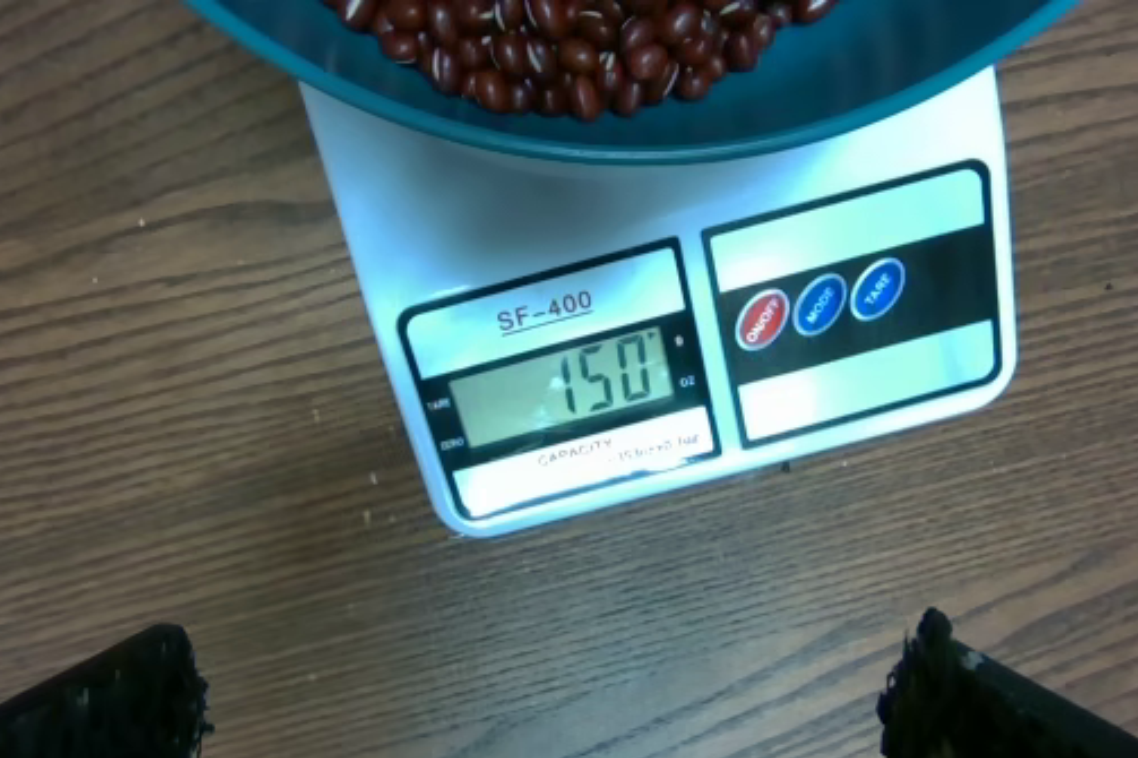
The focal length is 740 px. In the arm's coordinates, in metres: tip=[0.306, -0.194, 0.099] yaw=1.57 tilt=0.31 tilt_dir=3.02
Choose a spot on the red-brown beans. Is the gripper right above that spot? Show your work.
Red-brown beans: pixel (559, 35)
Where the gripper would land: (544, 487)
Gap right in the image ≈ 0.002 m
Gap up in the image ≈ 0.093 m
Image right, in the arm's axes = (cos(yaw), sin(yaw)) = (cos(1.57), sin(1.57)) = (0.001, 1.000)
Image up, in the arm's axes = (-sin(yaw), cos(yaw)) = (-1.000, 0.001)
Move = gap right × image right + gap up × image up = 0.002 × (0.001, 1.000) + 0.093 × (-1.000, 0.001) = (-0.093, 0.002) m
Goal = tip + move = (0.306, -0.194) + (-0.093, 0.002) = (0.213, -0.192) m
Length of the move = √((-0.093)² + 0.002²) = 0.093 m
Lined up (within 0.02 m)? 0.093 ≥ 0.02, so no
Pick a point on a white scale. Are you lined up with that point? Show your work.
White scale: pixel (854, 394)
Where the gripper would land: (544, 487)
Gap right in the image ≈ 0.078 m
Gap up in the image ≈ 0.024 m
Image right, in the arm's axes = (cos(yaw), sin(yaw)) = (cos(1.57), sin(1.57)) = (0.001, 1.000)
Image up, in the arm's axes = (-sin(yaw), cos(yaw)) = (-1.000, 0.001)
Move = gap right × image right + gap up × image up = 0.078 × (0.001, 1.000) + 0.024 × (-1.000, 0.001) = (-0.024, 0.078) m
Goal = tip + move = (0.306, -0.194) + (-0.024, 0.078) = (0.282, -0.116) m
Length of the move = √((-0.024)² + 0.078²) = 0.082 m
Lined up (within 0.02 m)? 0.082 ≥ 0.02, so no
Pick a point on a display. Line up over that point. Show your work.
Display: pixel (559, 392)
Where the gripper would land: (544, 487)
Gap right in the image ≈ 0.004 m
Gap up in the image ≈ 0.024 m
Image right, in the arm's axes = (cos(yaw), sin(yaw)) = (cos(1.57), sin(1.57)) = (0.001, 1.000)
Image up, in the arm's axes = (-sin(yaw), cos(yaw)) = (-1.000, 0.001)
Move = gap right × image right + gap up × image up = 0.004 × (0.001, 1.000) + 0.024 × (-1.000, 0.001) = (-0.024, 0.004) m
Goal = tip + move = (0.306, -0.194) + (-0.024, 0.004) = (0.282, -0.190) m
Length of the move = √((-0.024)² + 0.004²) = 0.024 m
Lined up to begin with (within 0.02 m)? 0.024 ≥ 0.02, so no
